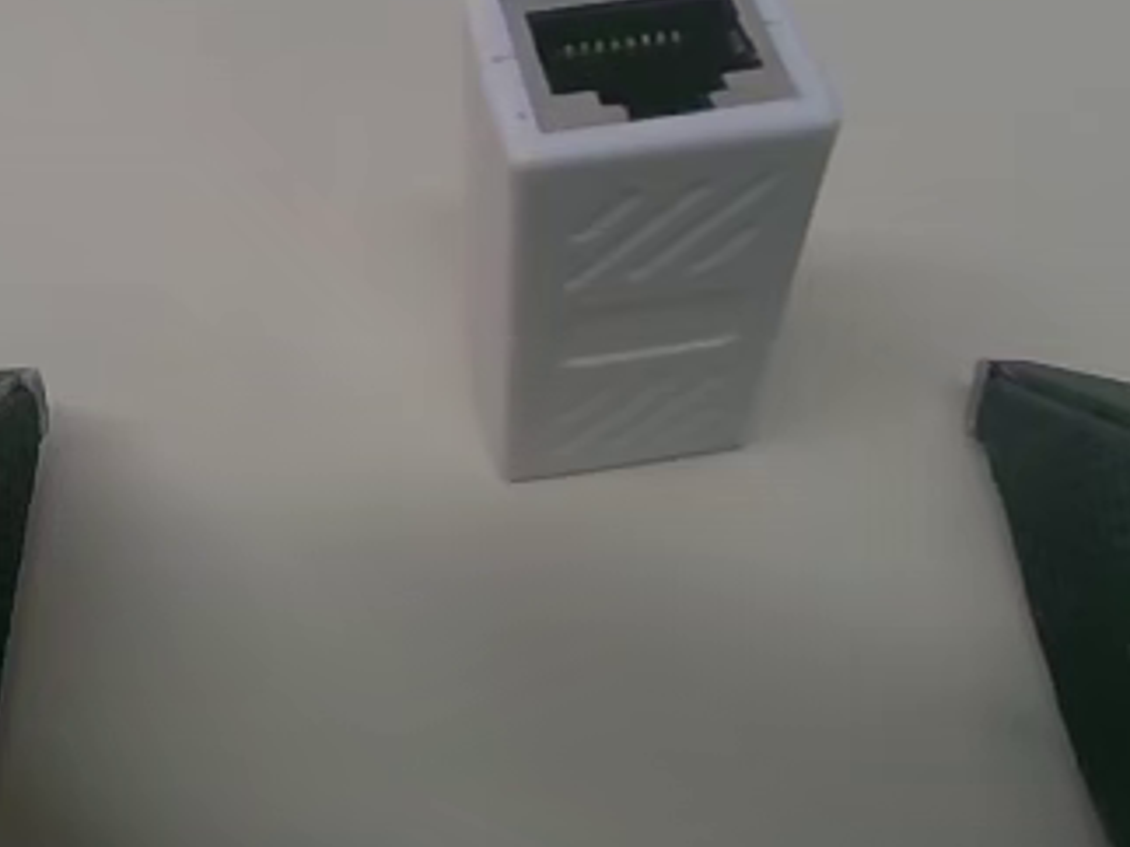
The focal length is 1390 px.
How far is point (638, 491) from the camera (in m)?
0.101
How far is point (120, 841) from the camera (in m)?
0.086
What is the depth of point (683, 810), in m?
0.088
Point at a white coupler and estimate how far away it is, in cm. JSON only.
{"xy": [648, 264], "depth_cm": 8.6}
